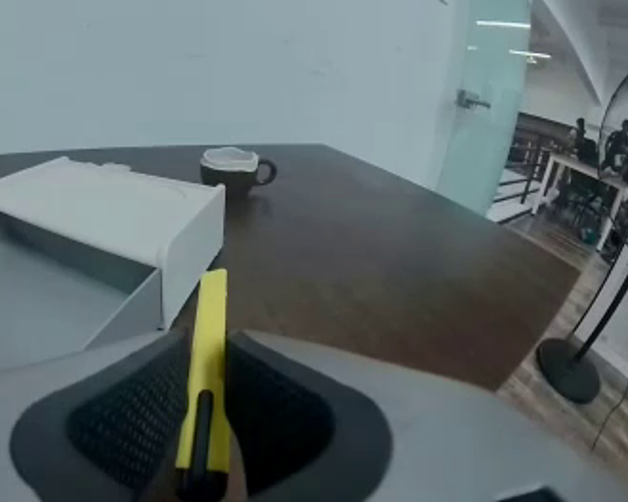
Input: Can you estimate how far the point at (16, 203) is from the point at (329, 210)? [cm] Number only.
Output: 47.4
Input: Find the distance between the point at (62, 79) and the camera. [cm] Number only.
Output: 44.8
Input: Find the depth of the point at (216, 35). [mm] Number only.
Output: 633
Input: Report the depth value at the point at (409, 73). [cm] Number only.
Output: 115.6
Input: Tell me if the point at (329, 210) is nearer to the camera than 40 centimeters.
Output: No
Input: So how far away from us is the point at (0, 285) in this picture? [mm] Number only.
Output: 180
